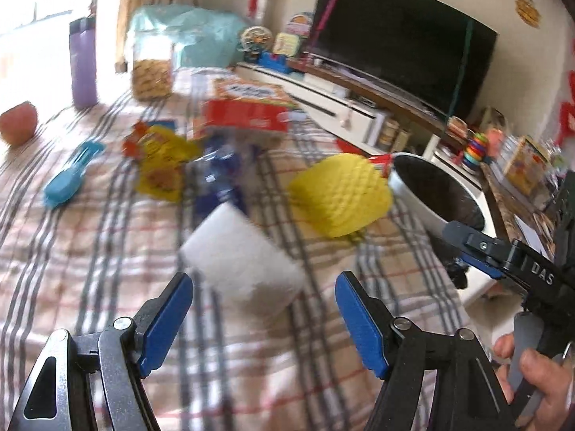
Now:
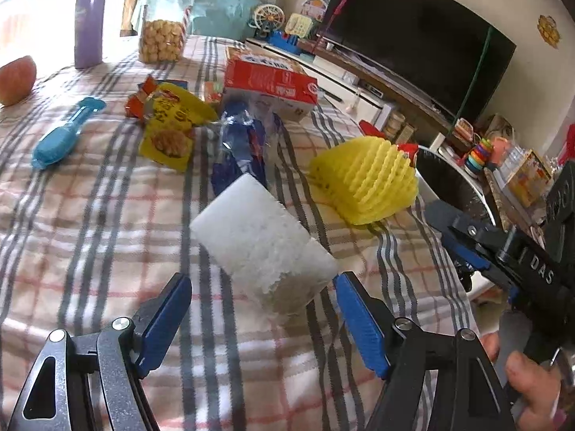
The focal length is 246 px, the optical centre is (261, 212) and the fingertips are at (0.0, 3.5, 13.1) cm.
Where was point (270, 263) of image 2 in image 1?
[243, 276]
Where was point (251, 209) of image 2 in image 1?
[228, 232]
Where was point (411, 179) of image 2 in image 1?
[381, 189]
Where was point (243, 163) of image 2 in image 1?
[224, 193]
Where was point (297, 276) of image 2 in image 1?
[266, 286]
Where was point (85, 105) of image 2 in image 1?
[87, 148]
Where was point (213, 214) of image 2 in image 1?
[199, 238]
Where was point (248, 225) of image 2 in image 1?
[227, 245]
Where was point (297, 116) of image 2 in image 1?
[275, 143]
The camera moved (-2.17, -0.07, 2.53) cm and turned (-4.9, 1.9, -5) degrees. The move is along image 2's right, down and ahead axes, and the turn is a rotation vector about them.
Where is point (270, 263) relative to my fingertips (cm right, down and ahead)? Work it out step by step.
Same point in image 1: (243, 276)
Lens distortion: small
Without the rotation = (243, 276) rotated by (4.9, -1.9, 5) degrees = (231, 252)
Parallax in x = 231 - 270 = -39 px
Pixels from centre = 231 - 261 = -30 px
Depth = (focal length * move right - pixels from centre * move ahead) / parallax = (246 * (-2.17) - (-30) * 2.53) / (-39) = (-533.82 - (-75.9)) / (-39) = -457.92 / (-39) = 11.7 cm
Right of the camera = (x - centre x) * depth / focal length = (270 - 261) * 11.7 / 246 = 0.4 cm
Down from the camera = (y - centre y) * depth / focal length = (263 - 212) * 11.7 / 246 = 2.4 cm
From the fingertips = (right, down, depth) - fingertips = (0.4, 2.4, 11.7) - (0.0, 3.5, 13.1) = (0.4, -1.1, -1.4) cm
Would closing now pinch that exact spot? maybe
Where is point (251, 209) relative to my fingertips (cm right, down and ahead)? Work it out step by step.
Same point in image 1: (228, 232)
Lens distortion: small
Without the rotation = (228, 232) rotated by (4.9, -1.9, 5) degrees = (219, 208)
Parallax in x = 219 - 251 = -32 px
Pixels from centre = 219 - 261 = -42 px
Depth = (focal length * move right - pixels from centre * move ahead) / parallax = (246 * (-2.17) - (-42) * 2.53) / (-32) = (-533.82 - (-106.26)) / (-32) = -427.56 / (-32) = 13.4 cm
Right of the camera = (x - centre x) * depth / focal length = (251 - 261) * 13.4 / 246 = -0.5 cm
Down from the camera = (y - centre y) * depth / focal length = (209 - 212) * 13.4 / 246 = -0.2 cm
From the fingertips = (right, down, depth) - fingertips = (-0.5, -0.2, 13.4) - (0.0, 3.5, 13.1) = (-0.5, -3.7, 0.3) cm
Would closing now pinch that exact spot? no
